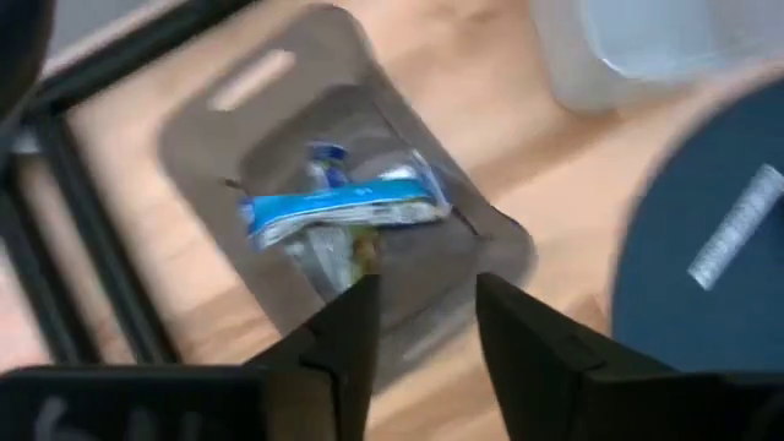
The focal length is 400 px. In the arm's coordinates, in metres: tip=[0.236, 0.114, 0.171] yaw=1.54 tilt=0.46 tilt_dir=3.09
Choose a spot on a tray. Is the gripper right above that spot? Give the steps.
Tray: pixel (221, 159)
Where the gripper would land: (407, 278)
Offset right in the picture ≈ -0.132 m
Offset up in the picture ≈ 0.082 m
Picture right, in the arm's axes = (cos(yaw), sin(yaw)) = (cos(1.54), sin(1.54)) = (0.031, 1.000)
Picture up, in the arm's axes = (-sin(yaw), cos(yaw)) = (-1.000, 0.031)
Move = offset right × picture right + offset up × picture up = -0.132 × (0.031, 1.000) + 0.082 × (-1.000, 0.031) = (-0.086, -0.129) m
Target = tip + move = (0.236, 0.114) + (-0.086, -0.129) = (0.150, -0.015) m
Distance to move = √((-0.086)² + (-0.129)²) = 0.155 m
Lined up (within 0.02 m)? 0.155 ≥ 0.02, so no
